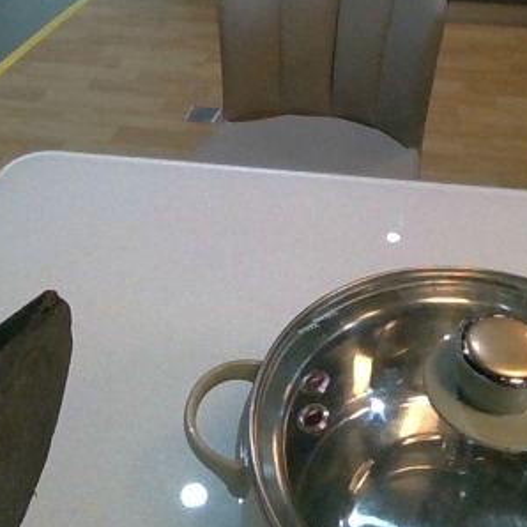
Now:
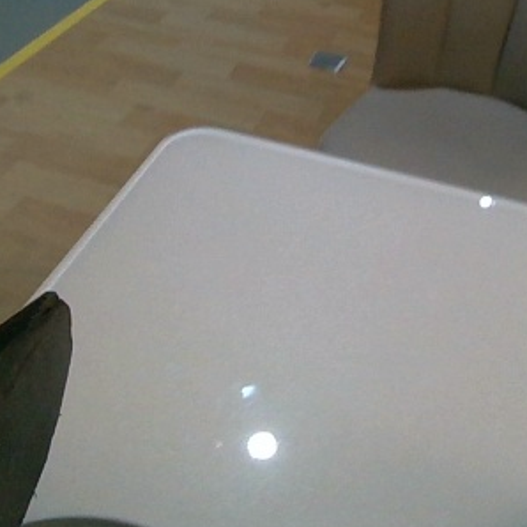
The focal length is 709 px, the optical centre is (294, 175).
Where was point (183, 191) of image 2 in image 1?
[27, 203]
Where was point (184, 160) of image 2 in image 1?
[29, 179]
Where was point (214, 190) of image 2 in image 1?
[54, 198]
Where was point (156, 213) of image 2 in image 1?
[3, 221]
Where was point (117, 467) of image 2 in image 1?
out of view
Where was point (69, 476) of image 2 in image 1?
out of view
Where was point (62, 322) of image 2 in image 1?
on the gripper
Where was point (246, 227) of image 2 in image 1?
[81, 221]
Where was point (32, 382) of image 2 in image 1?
on the gripper
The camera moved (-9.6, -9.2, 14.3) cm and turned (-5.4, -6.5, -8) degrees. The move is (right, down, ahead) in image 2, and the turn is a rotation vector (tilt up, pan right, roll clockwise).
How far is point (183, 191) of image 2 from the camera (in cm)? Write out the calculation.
Match in image 1: (27, 203)
Lens distortion: small
With the camera's turn undone = (27, 203) rotated by (5.4, 6.5, 8) degrees = (118, 106)
Shift in y = 106 - 191 = -85 px
Pixels from centre = 106 - 175 = -69 px
Depth = (focal length · move down - pixels from centre · move ahead) / shift = (709 · (-9.2) - (-69) · 14.3) / (-85) = (-6522.8 - (-986.7)) / (-85) = -5536.1 / (-85) = 65.1 cm
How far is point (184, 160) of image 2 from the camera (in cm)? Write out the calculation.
Match in image 1: (29, 179)
Lens distortion: small
With the camera's turn undone = (29, 179) rotated by (5.4, 6.5, 8) degrees = (122, 83)
Shift in y = 83 - 160 = -77 px
Pixels from centre = 83 - 175 = -92 px
Depth = (focal length · move down - pixels from centre · move ahead) / shift = (709 · (-9.2) - (-92) · 14.3) / (-77) = (-6522.8 - (-1315.6)) / (-77) = -5207.2 / (-77) = 67.6 cm
